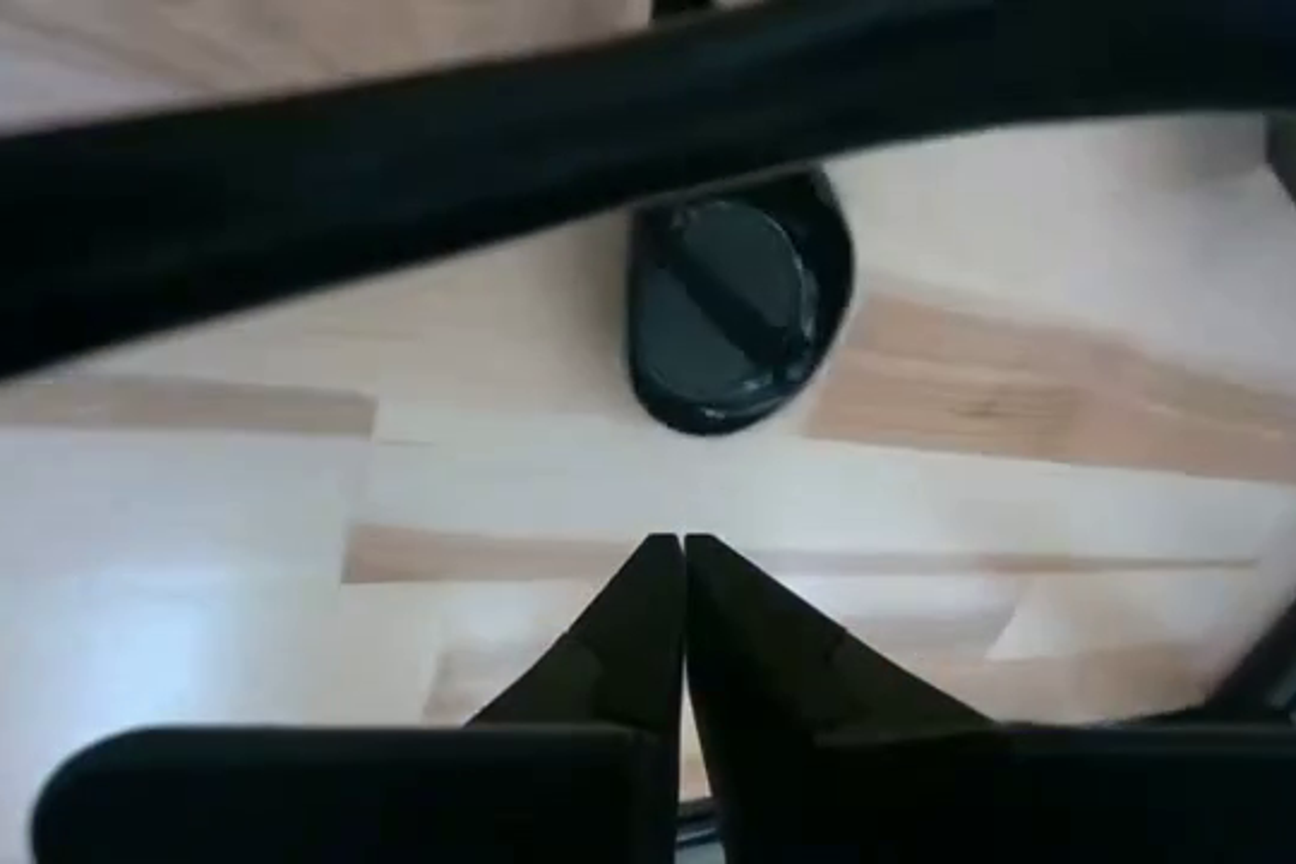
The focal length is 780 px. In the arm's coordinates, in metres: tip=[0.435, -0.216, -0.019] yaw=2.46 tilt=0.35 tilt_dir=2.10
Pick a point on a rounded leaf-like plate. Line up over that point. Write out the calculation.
Rounded leaf-like plate: pixel (735, 303)
Spot straight below the gripper: (571, 411)
Offset right in the picture ≈ 0.031 m
Offset up in the picture ≈ 0.022 m
Picture right, in the arm's axes = (cos(yaw), sin(yaw)) = (cos(2.46), sin(2.46)) = (-0.777, 0.630)
Picture up, in the arm's axes = (-sin(yaw), cos(yaw)) = (-0.630, -0.777)
Move = offset right × picture right + offset up × picture up = 0.031 × (-0.777, 0.630) + 0.022 × (-0.630, -0.777) = (-0.038, 0.002) m
Target = tip + move = (0.435, -0.216) + (-0.038, 0.002) = (0.397, -0.214) m
Length of the move = √((-0.038)² + 0.002²) = 0.038 m
Lined up before moving (within 0.02 m)? 0.038 ≥ 0.02, so no
